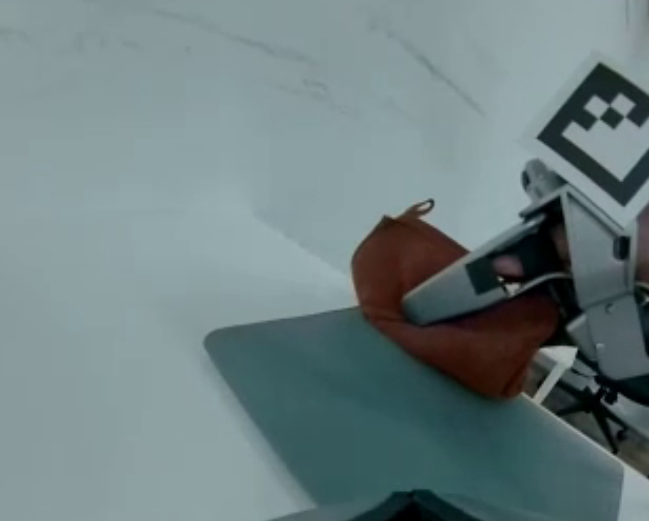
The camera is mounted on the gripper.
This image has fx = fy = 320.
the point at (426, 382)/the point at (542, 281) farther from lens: The point at (426, 382)
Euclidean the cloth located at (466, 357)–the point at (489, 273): 5.9 centimeters
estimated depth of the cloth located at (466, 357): 17.6 centimeters
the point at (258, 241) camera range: 37.6 centimeters
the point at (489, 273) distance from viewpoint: 15.4 centimeters
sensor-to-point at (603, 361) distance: 11.9 centimeters
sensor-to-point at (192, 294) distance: 25.3 centimeters
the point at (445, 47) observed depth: 53.2 centimeters
